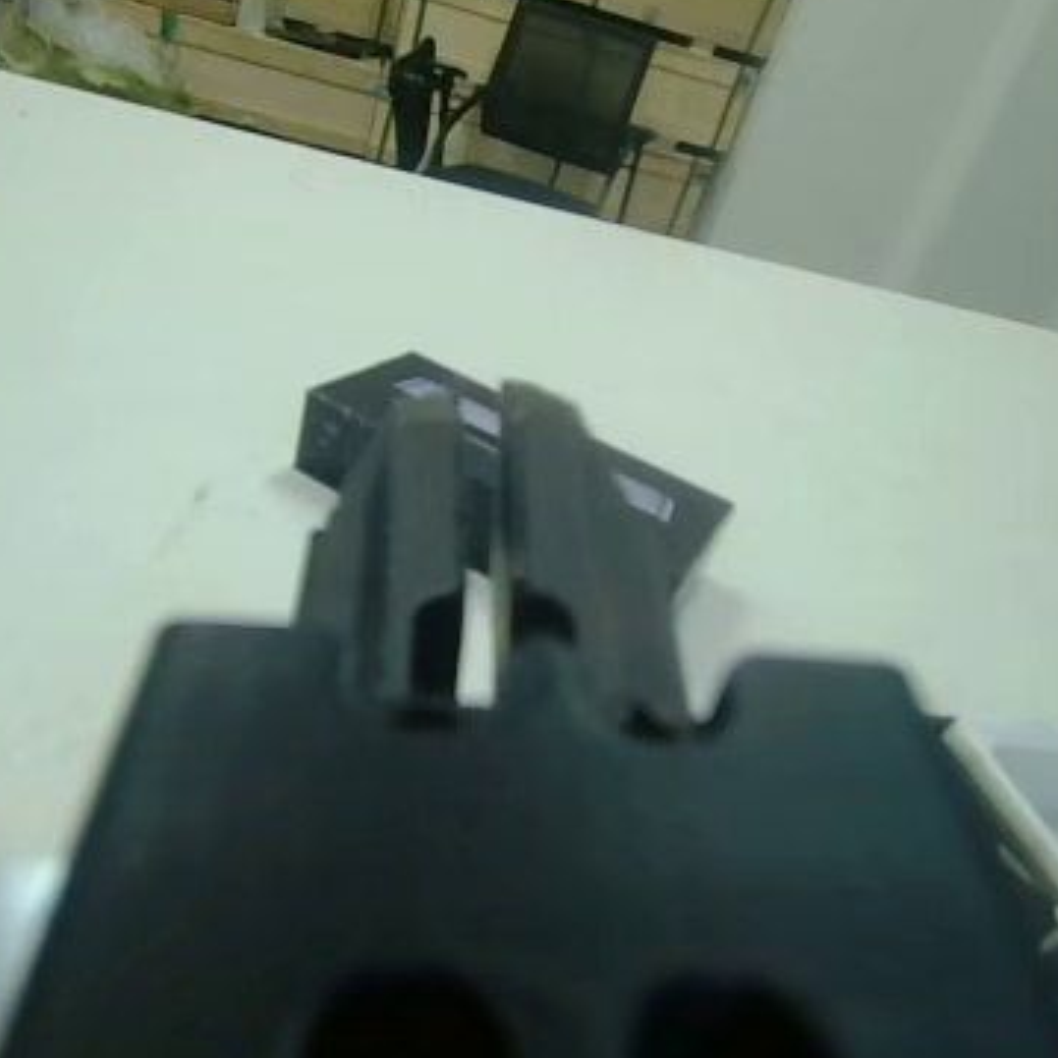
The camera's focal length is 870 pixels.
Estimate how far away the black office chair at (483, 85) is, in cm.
216.1
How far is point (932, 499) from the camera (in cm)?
34.7
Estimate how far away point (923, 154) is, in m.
2.389
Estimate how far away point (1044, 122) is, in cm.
234.0
